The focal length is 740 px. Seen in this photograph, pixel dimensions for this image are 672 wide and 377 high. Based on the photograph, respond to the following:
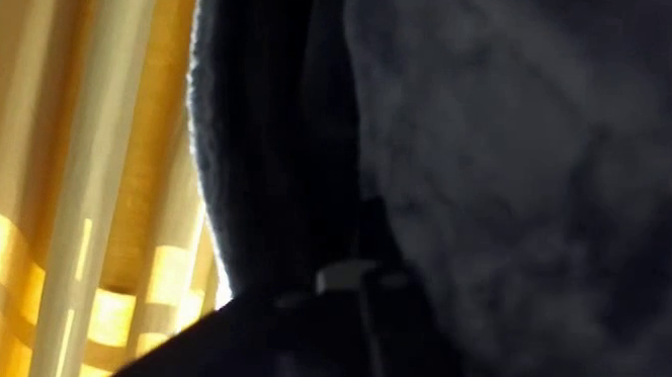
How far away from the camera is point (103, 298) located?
940mm

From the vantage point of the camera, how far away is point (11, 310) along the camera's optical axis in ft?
2.99

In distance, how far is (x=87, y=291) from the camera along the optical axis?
0.88m

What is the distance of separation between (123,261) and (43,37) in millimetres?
305

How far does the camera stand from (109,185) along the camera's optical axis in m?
0.88

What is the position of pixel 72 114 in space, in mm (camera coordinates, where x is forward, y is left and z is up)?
(963, 352, 99)

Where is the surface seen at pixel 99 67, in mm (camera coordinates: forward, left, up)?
(870, 285, 146)

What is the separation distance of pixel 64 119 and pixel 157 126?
0.412 ft

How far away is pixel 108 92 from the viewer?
0.87 metres

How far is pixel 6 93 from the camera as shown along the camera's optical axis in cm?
90.1

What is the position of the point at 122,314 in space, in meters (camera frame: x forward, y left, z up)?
(0.950, 0.277, -0.165)

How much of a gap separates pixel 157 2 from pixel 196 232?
0.996 ft

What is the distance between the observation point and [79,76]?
964 mm

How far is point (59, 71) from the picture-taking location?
0.93 m

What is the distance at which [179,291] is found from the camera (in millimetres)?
942

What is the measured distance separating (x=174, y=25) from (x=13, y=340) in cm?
45.7
